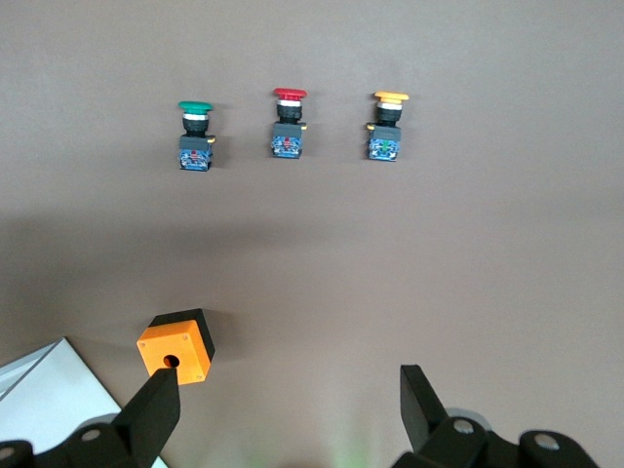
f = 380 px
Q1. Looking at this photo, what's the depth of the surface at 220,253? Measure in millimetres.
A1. It's roughly 513 mm from the lens.

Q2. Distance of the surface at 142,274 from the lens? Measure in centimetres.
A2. Maybe 52.2 cm.

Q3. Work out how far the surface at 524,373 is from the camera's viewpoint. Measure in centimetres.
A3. Roughly 58.5 cm from the viewpoint.

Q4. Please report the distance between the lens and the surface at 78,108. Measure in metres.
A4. The depth is 0.448 m.

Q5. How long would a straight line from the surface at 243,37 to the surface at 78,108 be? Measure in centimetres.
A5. That's roughly 21.6 cm.

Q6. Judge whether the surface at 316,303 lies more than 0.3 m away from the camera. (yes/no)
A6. Yes

